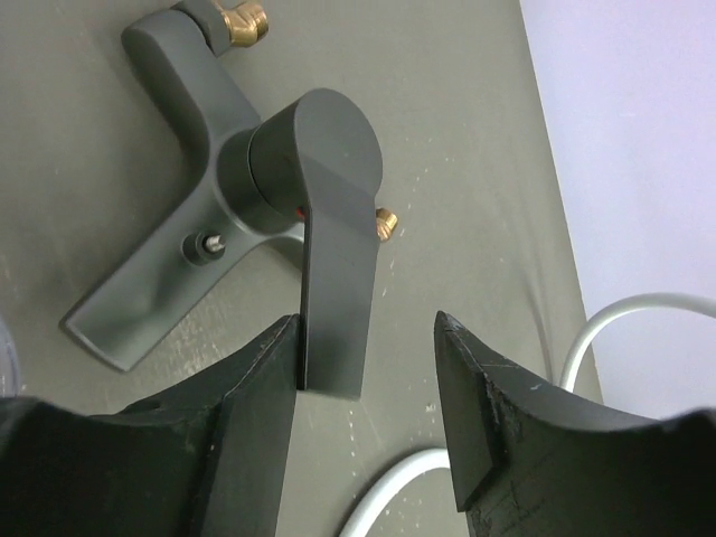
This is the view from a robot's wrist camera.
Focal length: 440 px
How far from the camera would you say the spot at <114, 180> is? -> about 8.0 in
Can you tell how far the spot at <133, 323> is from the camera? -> about 6.9 in
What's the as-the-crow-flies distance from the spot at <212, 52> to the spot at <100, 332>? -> about 5.6 in
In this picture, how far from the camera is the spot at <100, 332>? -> about 6.5 in
